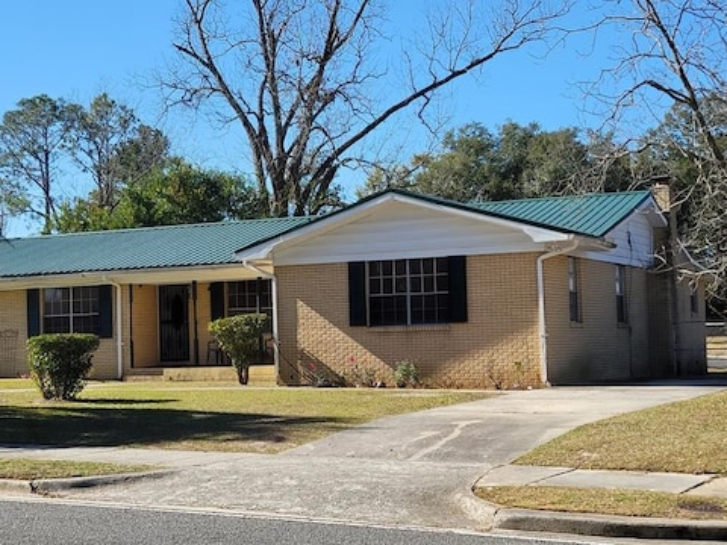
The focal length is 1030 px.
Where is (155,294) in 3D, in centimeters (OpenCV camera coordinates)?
(-565, 60, 2793)

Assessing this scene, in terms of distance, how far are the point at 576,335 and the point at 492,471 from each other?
11.2 m

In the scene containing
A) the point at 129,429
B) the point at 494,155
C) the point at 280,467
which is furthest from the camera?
the point at 494,155

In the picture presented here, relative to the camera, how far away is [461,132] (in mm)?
52413

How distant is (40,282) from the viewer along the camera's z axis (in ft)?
89.9

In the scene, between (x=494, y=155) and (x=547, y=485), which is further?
(x=494, y=155)

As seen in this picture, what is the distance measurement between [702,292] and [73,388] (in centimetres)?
1821

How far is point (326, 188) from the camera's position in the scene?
44.6 meters

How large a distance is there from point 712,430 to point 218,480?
20.5ft

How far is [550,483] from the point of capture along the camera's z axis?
10.2 m

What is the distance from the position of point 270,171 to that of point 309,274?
69.8 feet

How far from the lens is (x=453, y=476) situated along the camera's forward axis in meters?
11.3

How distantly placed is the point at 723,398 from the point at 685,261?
32.2 feet

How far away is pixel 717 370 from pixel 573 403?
15064 mm

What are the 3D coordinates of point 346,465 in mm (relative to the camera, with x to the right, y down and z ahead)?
(-205, 2281, 12136)

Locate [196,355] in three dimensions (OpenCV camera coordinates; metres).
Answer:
(-4.45, 2.20, 27.40)

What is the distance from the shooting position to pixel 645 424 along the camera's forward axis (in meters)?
13.7

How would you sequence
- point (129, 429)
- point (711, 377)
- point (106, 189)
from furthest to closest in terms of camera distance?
point (106, 189) > point (711, 377) > point (129, 429)

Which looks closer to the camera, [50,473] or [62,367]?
[50,473]

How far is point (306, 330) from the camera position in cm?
2316

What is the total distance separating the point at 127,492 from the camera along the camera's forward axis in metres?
11.0

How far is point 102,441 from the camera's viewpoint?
14.6 metres

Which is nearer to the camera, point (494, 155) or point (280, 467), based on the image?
point (280, 467)
